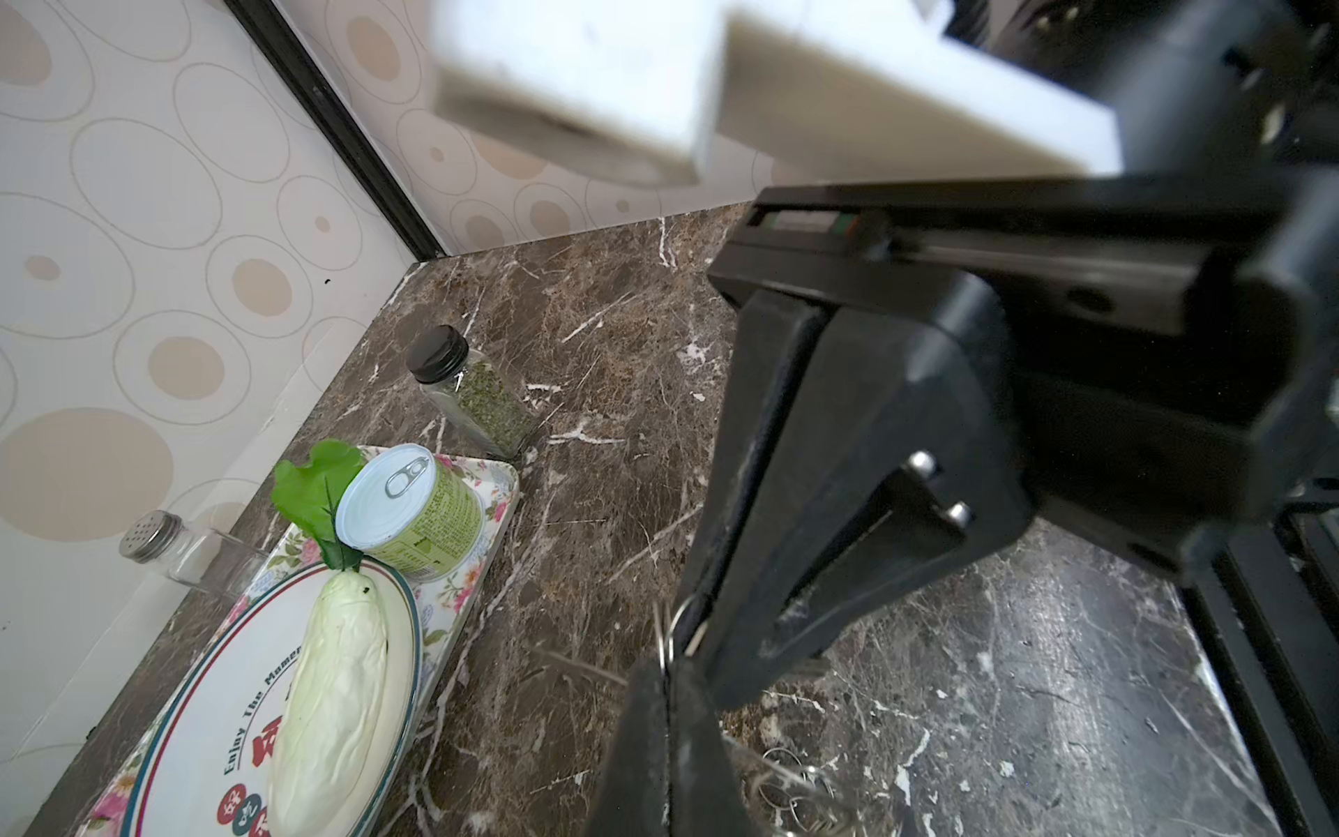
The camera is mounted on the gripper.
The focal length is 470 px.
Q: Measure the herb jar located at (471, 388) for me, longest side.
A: 11.2cm
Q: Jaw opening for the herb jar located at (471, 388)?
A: 5.6cm
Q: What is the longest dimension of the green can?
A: 9.3cm
